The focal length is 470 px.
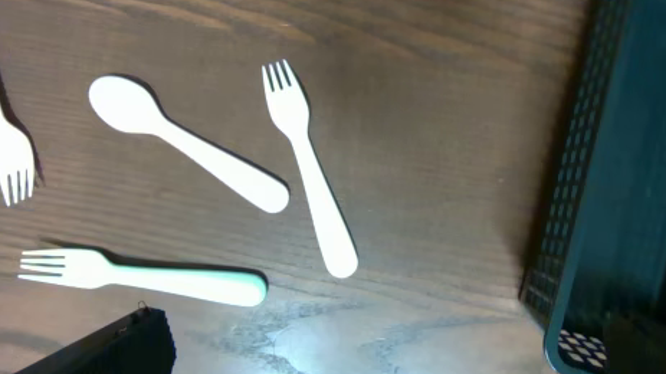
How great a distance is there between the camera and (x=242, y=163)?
1.108 ft

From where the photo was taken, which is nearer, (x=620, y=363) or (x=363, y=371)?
(x=620, y=363)

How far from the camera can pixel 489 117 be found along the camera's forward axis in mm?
333

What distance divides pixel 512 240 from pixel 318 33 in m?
0.207

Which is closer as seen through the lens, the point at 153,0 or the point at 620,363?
the point at 620,363

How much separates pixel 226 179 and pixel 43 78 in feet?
0.480

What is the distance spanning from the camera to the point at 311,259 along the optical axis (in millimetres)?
338

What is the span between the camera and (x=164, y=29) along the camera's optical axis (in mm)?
343

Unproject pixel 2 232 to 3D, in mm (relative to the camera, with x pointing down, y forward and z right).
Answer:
(31, 346, -226)

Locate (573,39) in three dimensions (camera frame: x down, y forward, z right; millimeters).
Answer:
(-112, 331, 182)

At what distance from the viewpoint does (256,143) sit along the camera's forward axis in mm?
340

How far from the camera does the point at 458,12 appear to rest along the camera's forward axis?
1.099ft

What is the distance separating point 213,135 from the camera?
34.1 centimetres

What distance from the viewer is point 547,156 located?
1.087ft

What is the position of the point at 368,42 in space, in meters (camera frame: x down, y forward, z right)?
(-0.106, 0.337, 0.027)

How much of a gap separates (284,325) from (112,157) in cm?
16.8

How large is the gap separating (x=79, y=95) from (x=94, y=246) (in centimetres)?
10.6

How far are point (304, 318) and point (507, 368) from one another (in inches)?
5.95

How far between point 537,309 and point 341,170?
0.163 meters

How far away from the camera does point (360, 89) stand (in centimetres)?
33.7
